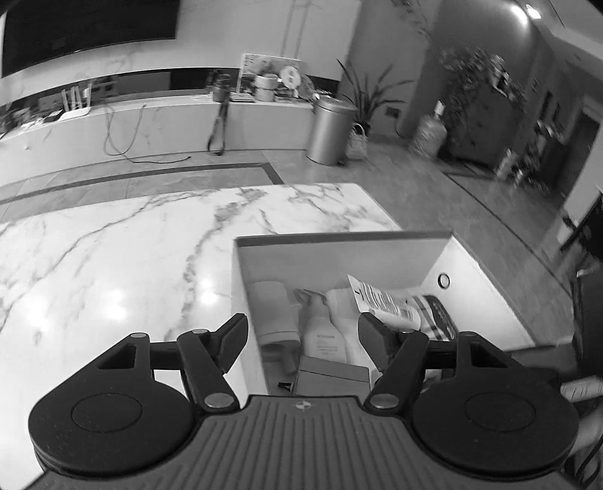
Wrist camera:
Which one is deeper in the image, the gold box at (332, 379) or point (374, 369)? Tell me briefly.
Point (374, 369) is further.
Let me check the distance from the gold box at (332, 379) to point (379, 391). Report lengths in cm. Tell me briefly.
It's about 15.3 cm.
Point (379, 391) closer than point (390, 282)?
yes
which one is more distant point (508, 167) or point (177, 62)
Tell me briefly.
Point (508, 167) is the more distant one.
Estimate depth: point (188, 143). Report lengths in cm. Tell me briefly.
148.1 cm from the camera.
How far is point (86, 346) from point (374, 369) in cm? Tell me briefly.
They're about 32.6 cm apart.
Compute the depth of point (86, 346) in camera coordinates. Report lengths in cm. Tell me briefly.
23.9 cm from the camera.
